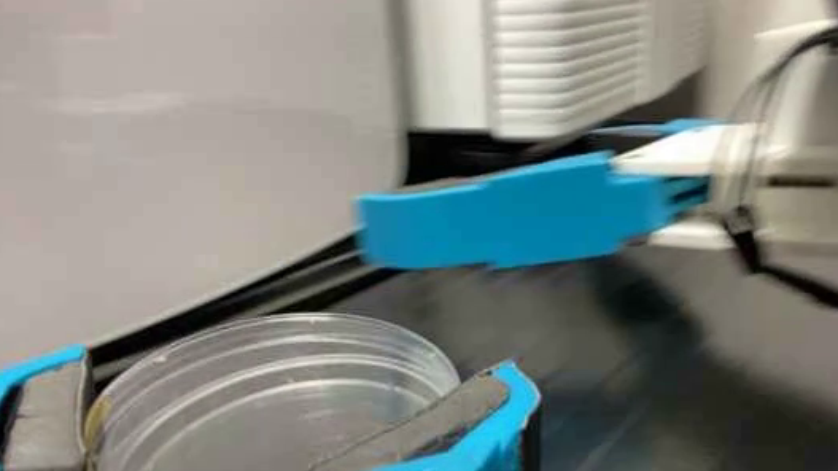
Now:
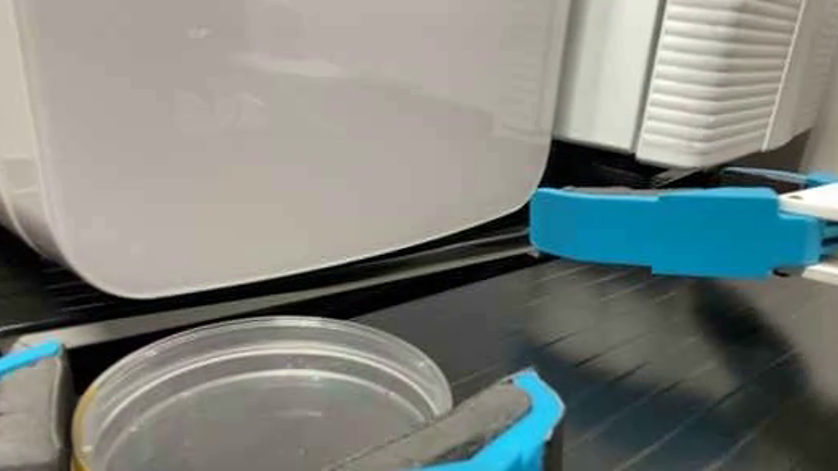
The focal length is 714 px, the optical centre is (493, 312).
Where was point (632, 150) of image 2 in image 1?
[488, 130]
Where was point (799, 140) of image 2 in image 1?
[690, 83]
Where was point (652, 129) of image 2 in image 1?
[506, 105]
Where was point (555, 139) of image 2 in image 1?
[411, 131]
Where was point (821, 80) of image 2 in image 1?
[700, 16]
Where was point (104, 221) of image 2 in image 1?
out of view
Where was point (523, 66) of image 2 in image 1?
[345, 67]
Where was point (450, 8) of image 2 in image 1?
[232, 23]
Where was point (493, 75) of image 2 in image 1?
[309, 84]
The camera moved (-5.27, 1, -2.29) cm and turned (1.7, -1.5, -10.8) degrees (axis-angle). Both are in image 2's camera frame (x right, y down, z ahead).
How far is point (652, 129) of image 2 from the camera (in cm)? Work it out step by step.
Match in image 1: (506, 105)
Lens distortion: small
Corrected for the turn = (506, 105) rotated by (-1.7, 1.5, 10.8) degrees = (561, 135)
Shift in x = 561 - 652 = -91 px
Pixels from centre = 561 - 493 = 68 px
Depth = (focal length * move right - pixels from centre * move ahead) / shift = (714 * (-5.27) - 68 * (-2.29)) / (-91) = (-3762.78 - (-155.72)) / (-91) = -3607.06 / (-91) = 39.6 cm
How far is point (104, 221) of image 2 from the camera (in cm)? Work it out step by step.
Match in image 1: out of view, so can't triangulate
Depth ≈ 22.7 cm
